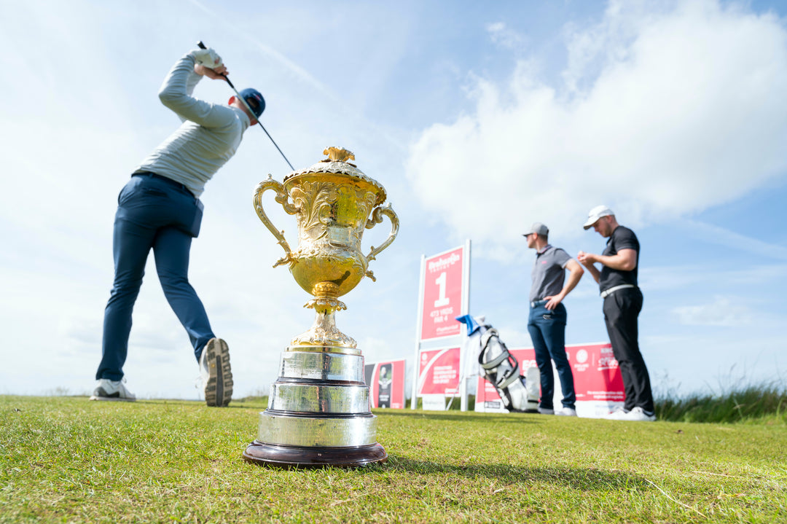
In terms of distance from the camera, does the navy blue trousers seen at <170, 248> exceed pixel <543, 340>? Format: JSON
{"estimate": false}
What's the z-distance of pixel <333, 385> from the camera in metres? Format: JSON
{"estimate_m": 1.59}
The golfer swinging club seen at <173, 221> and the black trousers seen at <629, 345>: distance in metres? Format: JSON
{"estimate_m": 3.13}
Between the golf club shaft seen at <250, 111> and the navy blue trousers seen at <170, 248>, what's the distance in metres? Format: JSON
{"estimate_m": 1.03}
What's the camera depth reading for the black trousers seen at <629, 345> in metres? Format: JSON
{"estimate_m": 3.85}
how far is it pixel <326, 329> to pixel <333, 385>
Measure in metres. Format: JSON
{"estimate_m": 0.18}
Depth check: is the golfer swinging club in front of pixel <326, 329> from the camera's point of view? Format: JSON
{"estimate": false}
